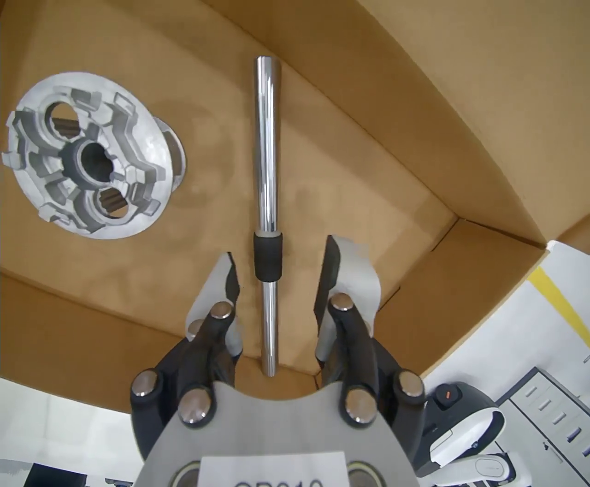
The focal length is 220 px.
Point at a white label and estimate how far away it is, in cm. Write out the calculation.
Location: (310, 469)
Edges: (200, 469), (346, 469)
Apparent span = 346 - 200 = 146 px
True span: about 3.2 cm
Depth = focal length * true span / apparent span = 220 * 3.2 / 146 = 4.8 cm
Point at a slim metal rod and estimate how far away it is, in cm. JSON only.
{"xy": [267, 68], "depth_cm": 10.5}
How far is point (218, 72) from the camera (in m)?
0.109
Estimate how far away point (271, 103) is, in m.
0.113
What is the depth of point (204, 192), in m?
0.133
